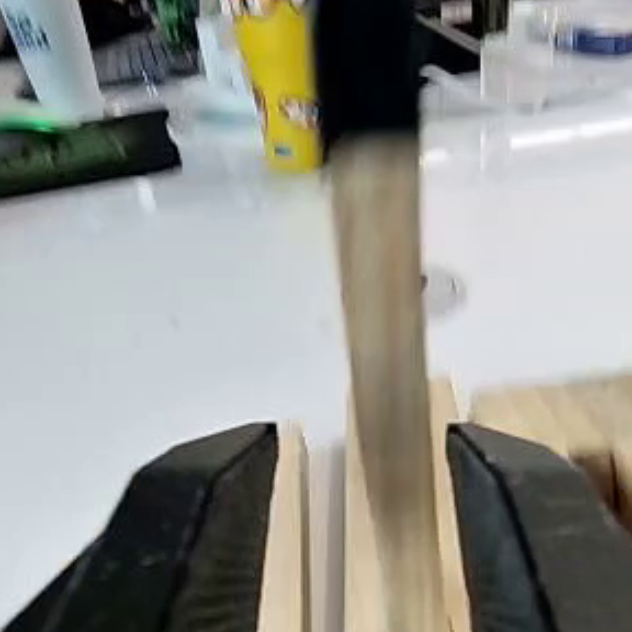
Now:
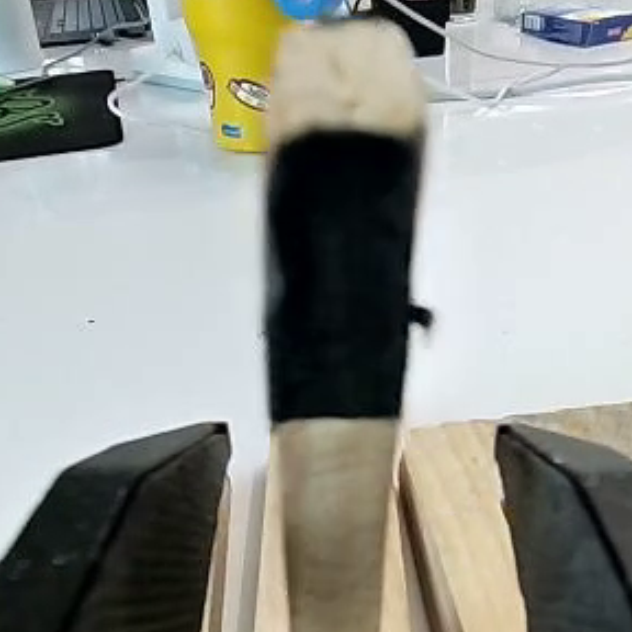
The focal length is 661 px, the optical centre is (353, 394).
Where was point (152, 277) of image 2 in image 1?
[219, 281]
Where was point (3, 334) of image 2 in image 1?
[88, 334]
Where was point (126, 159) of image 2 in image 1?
[184, 184]
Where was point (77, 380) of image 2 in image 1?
[159, 370]
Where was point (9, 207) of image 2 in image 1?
[83, 227]
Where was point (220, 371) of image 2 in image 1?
[289, 359]
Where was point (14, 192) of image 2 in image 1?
[85, 214]
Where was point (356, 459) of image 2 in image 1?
moved
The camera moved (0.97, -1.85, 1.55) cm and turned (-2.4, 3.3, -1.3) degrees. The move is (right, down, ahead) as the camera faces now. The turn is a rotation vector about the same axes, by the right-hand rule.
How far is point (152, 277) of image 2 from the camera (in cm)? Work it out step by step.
Match in image 1: (219, 281)
Lens distortion: small
Corrected for the turn = (219, 281) rotated by (2.4, -3.3, 1.3) degrees = (181, 247)
Disparity in y = 247 - 277 = -30 px
Pixels from centre = 247 - 394 = -147 px
Depth = (focal length * move down - pixels from centre * move ahead) / disparity = (661 * (-1.85) - (-147) * 1.55) / (-30) = (-1222.85 - (-227.85)) / (-30) = -995 / (-30) = 33.2 cm
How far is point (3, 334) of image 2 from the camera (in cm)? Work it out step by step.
Match in image 1: (88, 334)
Lens distortion: small
Corrected for the turn = (88, 334) rotated by (2.4, -3.3, 1.3) degrees = (43, 297)
Disparity in x = 43 - 3 = 40 px
Pixels from centre = 43 - 353 = -310 px
Depth = (focal length * move right - pixels from centre * move ahead) / disparity = (661 * 0.97 - (-310) * 1.55) / 40 = (641.17 - (-480.5)) / 40 = 1121.67 / 40 = 28.0 cm
